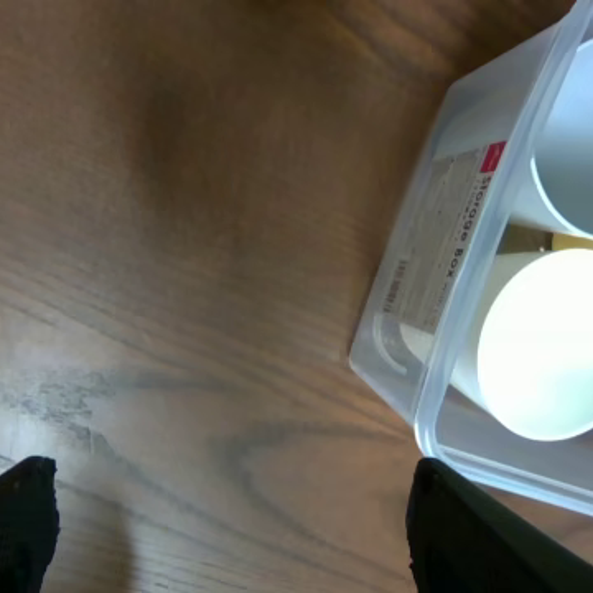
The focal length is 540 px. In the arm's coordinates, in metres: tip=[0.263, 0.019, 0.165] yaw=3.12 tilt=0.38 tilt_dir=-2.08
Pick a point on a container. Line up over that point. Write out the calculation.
Container: pixel (460, 427)
Where the gripper would land: (155, 324)
Gap right in the image: about 0.120 m
Gap up in the image: about -0.032 m
Image right, in the arm's axes = (cos(yaw), sin(yaw)) = (cos(3.12), sin(3.12)) = (-1.000, 0.022)
Image up, in the arm's axes = (-sin(yaw), cos(yaw)) = (-0.022, -1.000)
Move = gap right * image right + gap up * image up = 0.120 * (-1.000, 0.022) + (-0.032) * (-0.022, -1.000) = (-0.119, 0.035) m
New position = tip + move = (0.263, 0.019) + (-0.119, 0.035) = (0.144, 0.054) m
Length of the move = sqrt((-0.119)^2 + 0.035^2) = 0.124 m
Lined up before the move (within 0.02 m)? 0.124 >= 0.02, so no
